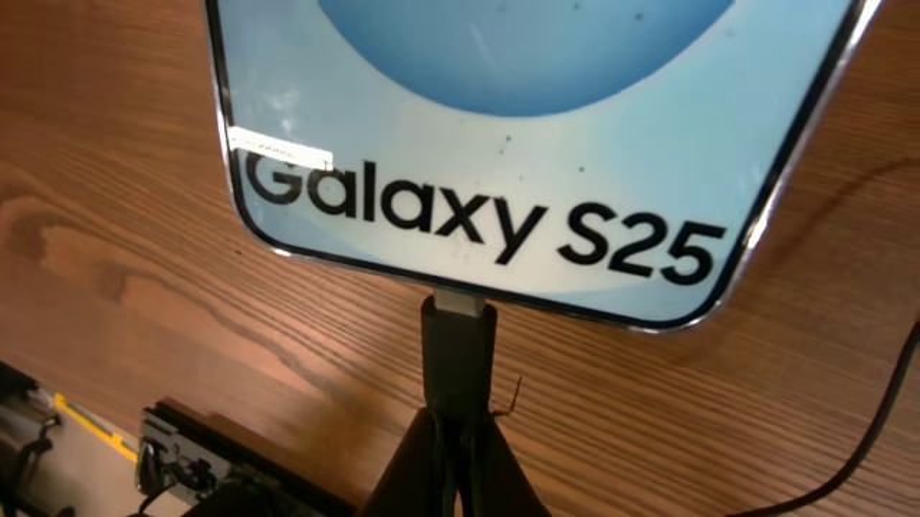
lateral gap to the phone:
Right 0.3 inches.
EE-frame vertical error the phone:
Up 2.3 inches.
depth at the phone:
2.3 inches.
